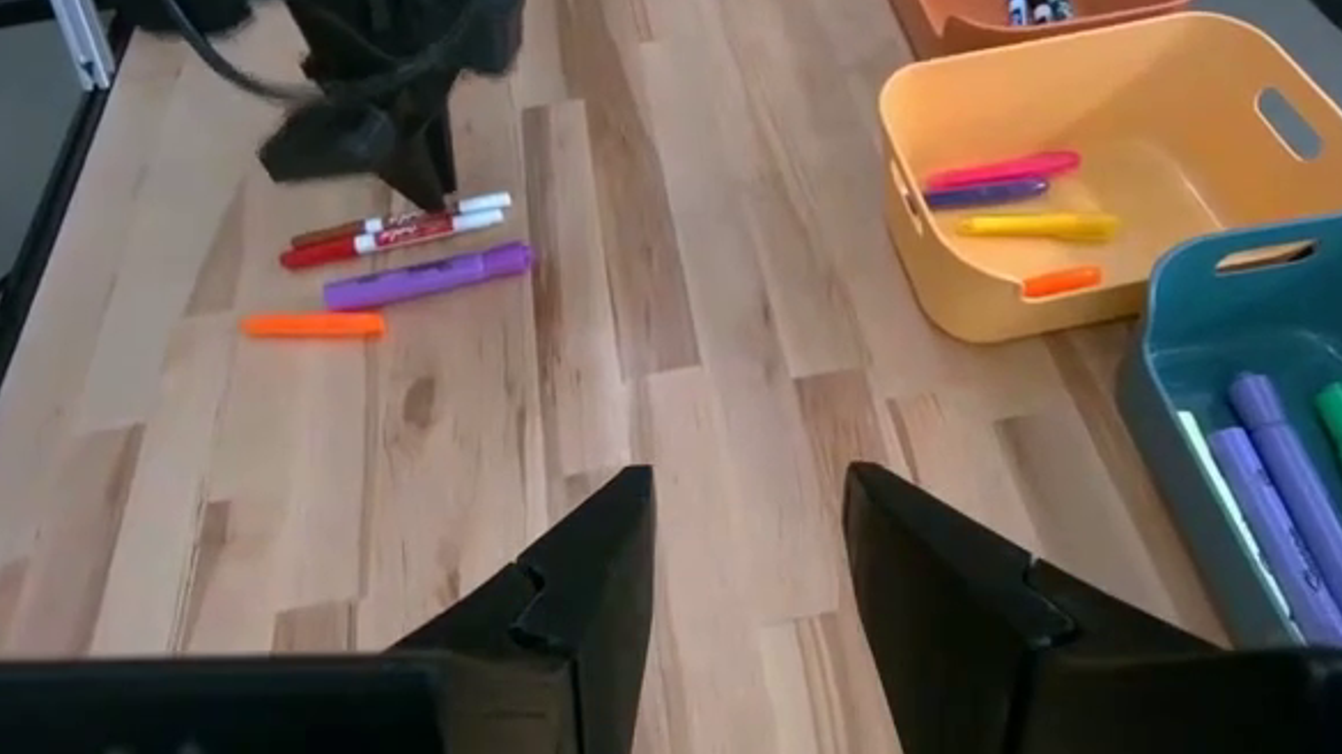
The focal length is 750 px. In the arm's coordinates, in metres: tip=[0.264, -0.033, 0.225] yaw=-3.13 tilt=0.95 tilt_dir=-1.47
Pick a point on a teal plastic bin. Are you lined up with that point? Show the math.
Teal plastic bin: pixel (1294, 311)
Spot straight below the gripper: (780, 725)
Offset right in the image: about 0.263 m
Offset up in the image: about 0.175 m
Image right, in the arm's axes = (cos(yaw), sin(yaw)) = (cos(-3.13), sin(-3.13)) = (-1.000, -0.012)
Image up, in the arm's axes = (-sin(yaw), cos(yaw)) = (0.012, -1.000)
Move = offset right * image right + offset up * image up = 0.263 * (-1.000, -0.012) + 0.175 * (0.012, -1.000) = (-0.261, -0.178) m
Goal = tip + move = (0.264, -0.033) + (-0.261, -0.178) = (0.003, -0.211) m
Length of the move = sqrt((-0.261)^2 + (-0.178)^2) = 0.316 m
Lined up (within 0.02 m)? 0.316 >= 0.02, so no
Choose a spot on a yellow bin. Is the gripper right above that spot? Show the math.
Yellow bin: pixel (1216, 143)
Spot straight below the gripper: (780, 725)
Offset right in the image: about 0.261 m
Offset up in the image: about 0.282 m
Image right, in the arm's axes = (cos(yaw), sin(yaw)) = (cos(-3.13), sin(-3.13)) = (-1.000, -0.012)
Image up, in the arm's axes = (-sin(yaw), cos(yaw)) = (0.012, -1.000)
Move = offset right * image right + offset up * image up = 0.261 * (-1.000, -0.012) + 0.282 * (0.012, -1.000) = (-0.258, -0.285) m
Goal = tip + move = (0.264, -0.033) + (-0.258, -0.285) = (0.006, -0.318) m
Length of the move = sqrt((-0.258)^2 + (-0.285)^2) = 0.384 m
Lined up (within 0.02 m)? 0.384 >= 0.02, so no
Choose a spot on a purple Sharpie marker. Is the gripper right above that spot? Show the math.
Purple Sharpie marker: pixel (364, 293)
Spot straight below the gripper: (780, 725)
Offset right in the image: about -0.221 m
Offset up in the image: about 0.225 m
Image right, in the arm's axes = (cos(yaw), sin(yaw)) = (cos(-3.13), sin(-3.13)) = (-1.000, -0.012)
Image up, in the arm's axes = (-sin(yaw), cos(yaw)) = (0.012, -1.000)
Move = offset right * image right + offset up * image up = -0.221 * (-1.000, -0.012) + 0.225 * (0.012, -1.000) = (0.224, -0.222) m
Goal = tip + move = (0.264, -0.033) + (0.224, -0.222) = (0.488, -0.255) m
Length of the move = sqrt(0.224^2 + (-0.222)^2) = 0.315 m
Lined up (within 0.02 m)? 0.315 >= 0.02, so no
